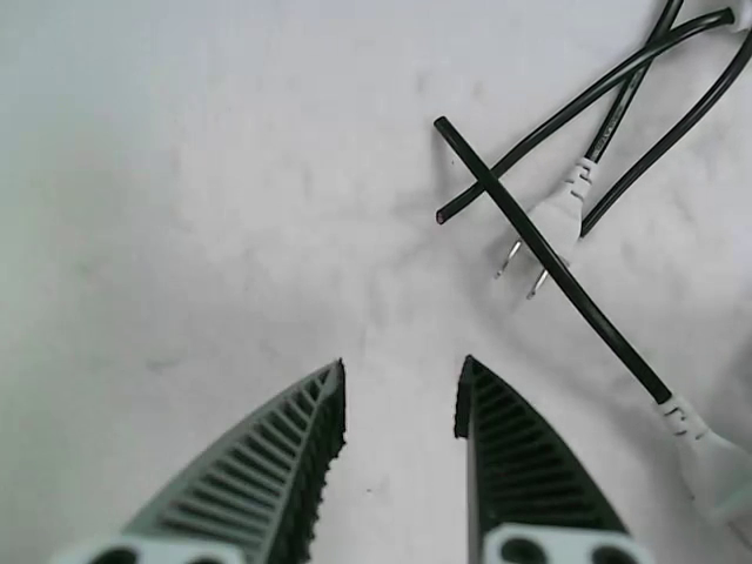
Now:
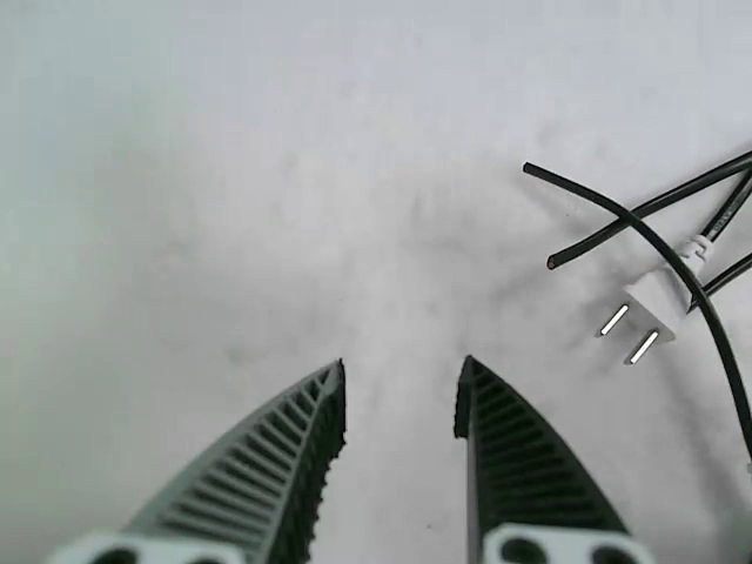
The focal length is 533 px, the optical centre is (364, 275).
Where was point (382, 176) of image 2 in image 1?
[270, 159]
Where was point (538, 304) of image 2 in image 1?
[440, 256]
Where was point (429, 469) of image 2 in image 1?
[364, 430]
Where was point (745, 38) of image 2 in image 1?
out of view
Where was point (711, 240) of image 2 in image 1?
[595, 160]
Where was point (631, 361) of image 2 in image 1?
[533, 293]
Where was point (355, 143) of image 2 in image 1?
[238, 131]
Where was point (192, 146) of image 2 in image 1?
[80, 164]
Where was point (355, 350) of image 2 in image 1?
[276, 333]
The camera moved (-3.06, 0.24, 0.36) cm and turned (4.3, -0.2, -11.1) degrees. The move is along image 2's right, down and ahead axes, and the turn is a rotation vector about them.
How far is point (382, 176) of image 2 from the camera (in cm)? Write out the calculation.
In image 1: (270, 159)
Lens distortion: small
With the camera's turn undone = (270, 159) rotated by (-4.3, 0.2, 11.1) degrees = (293, 185)
Disparity in x = 293 − 382 = -89 px
Pixels from centre = 293 − 364 = -71 px
Depth = (focal length × move right − pixels from centre × move ahead) / disparity = (533 × (-3.06) − (-71) × 0.36) / (-89) = (-1630.98 − (-25.56)) / (-89) = -1605.42 / (-89) = 18.0 cm
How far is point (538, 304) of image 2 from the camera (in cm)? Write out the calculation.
In image 1: (440, 256)
Lens distortion: small
With the camera's turn undone = (440, 256) rotated by (-4.3, 0.2, 11.1) degrees = (440, 311)
Disparity in x = 440 − 538 = -98 px
Pixels from centre = 440 − 364 = 76 px
Depth = (focal length × move right − pixels from centre × move ahead) / disparity = (533 × (-3.06) − 76 × 0.36) / (-98) = (-1630.98 − 27.36) / (-98) = -1658.34 / (-98) = 16.9 cm
